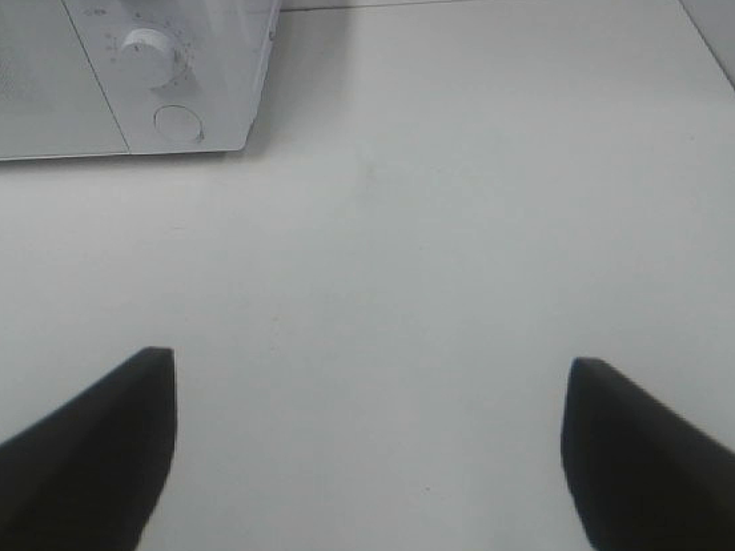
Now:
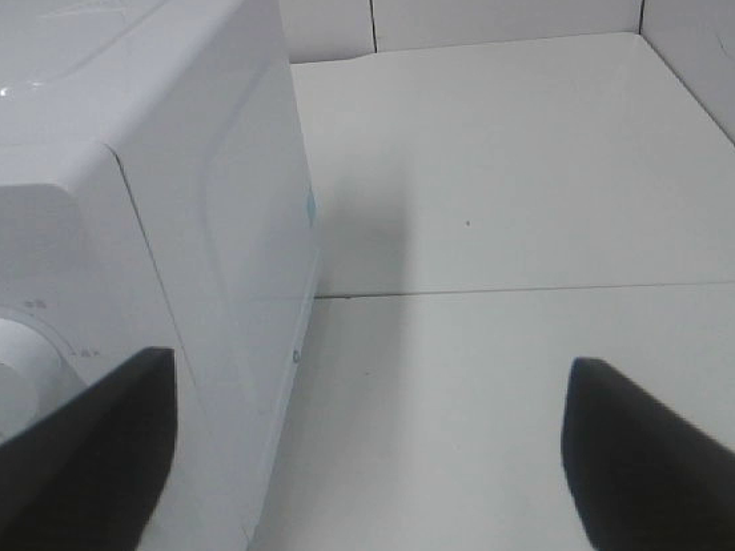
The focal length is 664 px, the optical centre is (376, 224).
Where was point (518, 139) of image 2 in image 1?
out of view
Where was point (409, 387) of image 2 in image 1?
[352, 58]
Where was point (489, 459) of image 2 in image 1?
[404, 91]
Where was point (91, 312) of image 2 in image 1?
out of view
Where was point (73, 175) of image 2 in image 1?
out of view
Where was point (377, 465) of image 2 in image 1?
[330, 96]
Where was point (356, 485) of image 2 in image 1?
[316, 106]
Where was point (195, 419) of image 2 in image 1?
[218, 15]
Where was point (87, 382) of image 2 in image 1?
out of view
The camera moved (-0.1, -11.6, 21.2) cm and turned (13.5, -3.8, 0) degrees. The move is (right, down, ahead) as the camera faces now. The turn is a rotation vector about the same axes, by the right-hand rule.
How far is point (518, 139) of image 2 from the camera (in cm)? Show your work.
Match in image 1: out of view, so can't triangulate
Depth ≈ 73.3 cm
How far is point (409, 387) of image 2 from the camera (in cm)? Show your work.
Match in image 1: (352, 58)
Lens distortion: small
Corrected for the turn = (352, 58) rotated by (-13.5, 3.8, 0) degrees = (396, 218)
Disparity in y = 218 - 387 = -169 px
Pixels from centre = 218 - 224 = -6 px
Depth = (focal length · move down - pixels from centre · move ahead) / disparity = (664 · (-11.6) - (-6) · 21.2) / (-169) = (-7702.4 - (-127.2)) / (-169) = -7575.2 / (-169) = 44.8 cm
